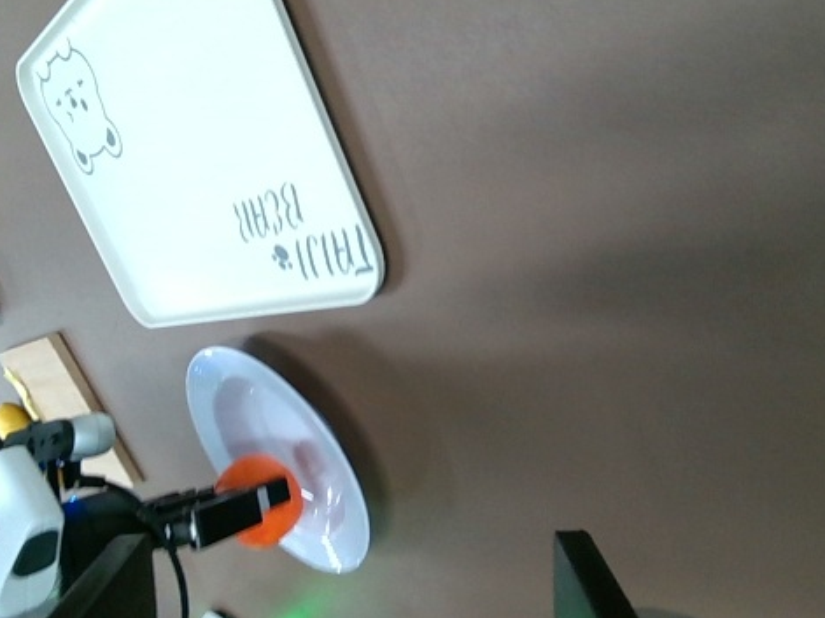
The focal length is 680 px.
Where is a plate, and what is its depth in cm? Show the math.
Position in the image: (246, 410)
Edge pixels: (195, 358), (365, 555)
Apparent size = √((365 − 195)² + (555 − 358)²) = 260 px
Real size ≈ 21.3 cm
Distance from the camera = focal length × real size ÷ apparent size = 680 × 21.3 ÷ 260 = 55.7 cm
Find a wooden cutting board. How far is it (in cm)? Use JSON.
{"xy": [42, 370], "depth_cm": 98.4}
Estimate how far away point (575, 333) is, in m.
0.348
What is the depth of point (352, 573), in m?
0.635
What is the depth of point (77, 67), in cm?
55.3
